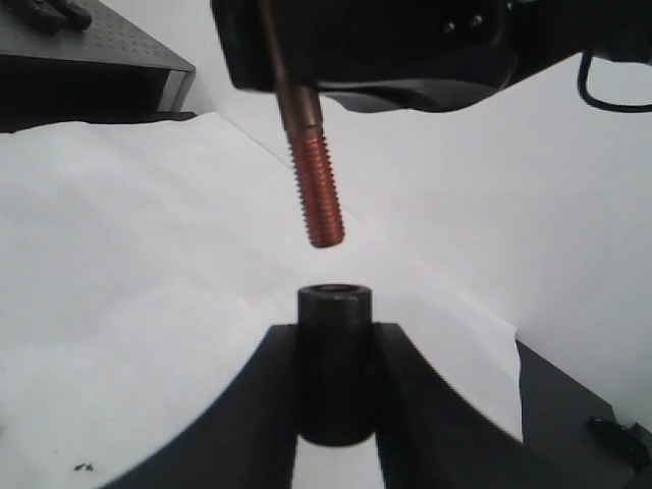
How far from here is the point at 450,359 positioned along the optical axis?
0.578 m

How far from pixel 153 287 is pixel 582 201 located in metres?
0.551

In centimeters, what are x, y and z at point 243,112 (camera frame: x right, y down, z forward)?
(-13.5, -18.1, 82.4)

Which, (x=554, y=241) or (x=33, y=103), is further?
(x=554, y=241)

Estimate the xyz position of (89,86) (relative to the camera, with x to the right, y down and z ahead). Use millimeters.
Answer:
(-301, -174, 643)

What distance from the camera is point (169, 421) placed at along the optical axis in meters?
0.325

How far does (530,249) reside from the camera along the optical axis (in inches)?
28.01

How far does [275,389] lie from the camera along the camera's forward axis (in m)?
0.086

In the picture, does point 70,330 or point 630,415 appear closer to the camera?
point 70,330

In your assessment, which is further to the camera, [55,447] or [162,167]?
[162,167]

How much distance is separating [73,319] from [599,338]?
667 mm

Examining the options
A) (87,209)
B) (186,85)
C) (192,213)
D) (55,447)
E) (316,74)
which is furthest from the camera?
(186,85)

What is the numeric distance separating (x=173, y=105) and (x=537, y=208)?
23.38 inches

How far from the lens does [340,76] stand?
0.110 m

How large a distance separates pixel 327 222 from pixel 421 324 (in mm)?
519

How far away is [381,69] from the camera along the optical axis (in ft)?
0.377

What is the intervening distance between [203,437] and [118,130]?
609mm

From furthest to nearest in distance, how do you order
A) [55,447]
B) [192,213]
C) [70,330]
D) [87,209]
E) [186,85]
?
1. [186,85]
2. [192,213]
3. [87,209]
4. [70,330]
5. [55,447]

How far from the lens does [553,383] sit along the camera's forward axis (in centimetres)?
67.4

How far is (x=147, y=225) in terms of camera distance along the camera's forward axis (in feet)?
1.593

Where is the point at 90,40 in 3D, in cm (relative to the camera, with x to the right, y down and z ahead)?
(-31.4, -24.3, 67.4)

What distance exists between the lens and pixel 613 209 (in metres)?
0.661

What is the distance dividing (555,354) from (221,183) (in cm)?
53.3
